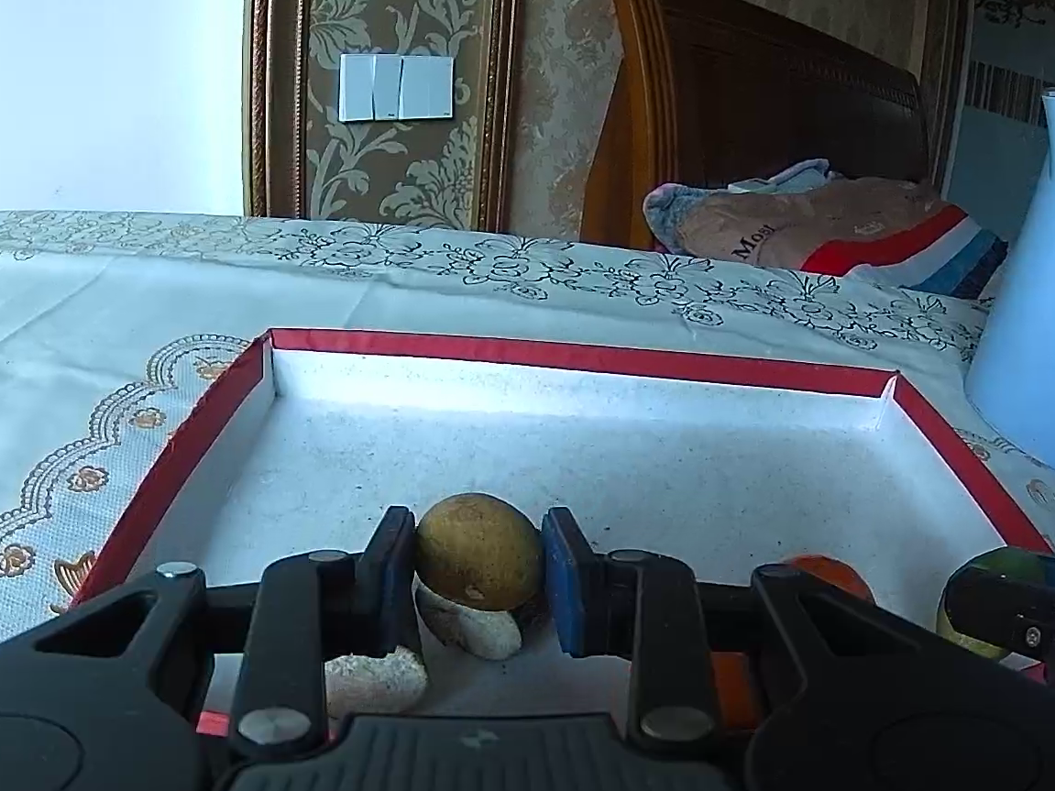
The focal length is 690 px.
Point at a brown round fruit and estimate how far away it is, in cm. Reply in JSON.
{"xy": [477, 557], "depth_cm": 13.6}
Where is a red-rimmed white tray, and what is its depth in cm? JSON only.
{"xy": [726, 466], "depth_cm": 27.9}
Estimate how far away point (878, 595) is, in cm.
21.1
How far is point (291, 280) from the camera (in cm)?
43.7
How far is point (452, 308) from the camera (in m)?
0.41
